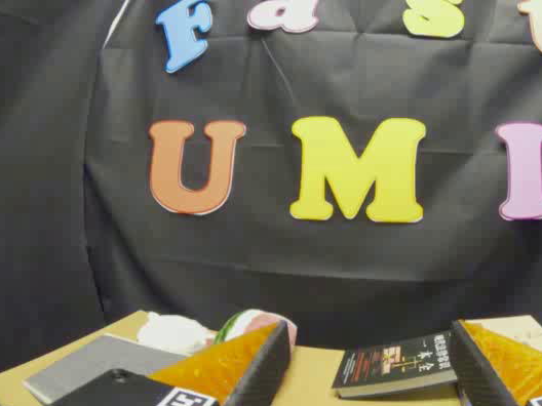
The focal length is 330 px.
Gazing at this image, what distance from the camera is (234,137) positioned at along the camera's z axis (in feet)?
3.158

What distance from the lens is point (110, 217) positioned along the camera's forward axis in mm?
1069

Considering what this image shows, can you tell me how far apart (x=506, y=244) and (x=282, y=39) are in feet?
3.138

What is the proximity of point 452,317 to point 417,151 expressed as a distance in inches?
21.24

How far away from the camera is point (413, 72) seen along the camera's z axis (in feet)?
2.585

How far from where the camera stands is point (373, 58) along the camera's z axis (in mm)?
826

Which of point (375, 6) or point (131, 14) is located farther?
point (131, 14)

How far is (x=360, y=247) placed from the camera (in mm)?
839

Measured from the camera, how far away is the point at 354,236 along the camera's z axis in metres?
0.846

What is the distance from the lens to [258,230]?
3.050 ft

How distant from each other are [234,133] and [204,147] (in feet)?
0.353

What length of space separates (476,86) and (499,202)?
0.382 m

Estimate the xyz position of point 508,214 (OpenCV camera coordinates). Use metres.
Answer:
(0.606, 0.047, 0.699)

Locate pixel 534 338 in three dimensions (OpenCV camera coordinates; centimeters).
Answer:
(46.5, 32.6, 43.3)

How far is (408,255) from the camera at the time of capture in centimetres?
79.5

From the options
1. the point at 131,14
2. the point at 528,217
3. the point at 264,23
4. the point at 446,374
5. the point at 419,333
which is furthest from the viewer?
the point at 131,14

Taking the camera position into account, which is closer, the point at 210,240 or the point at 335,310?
the point at 335,310
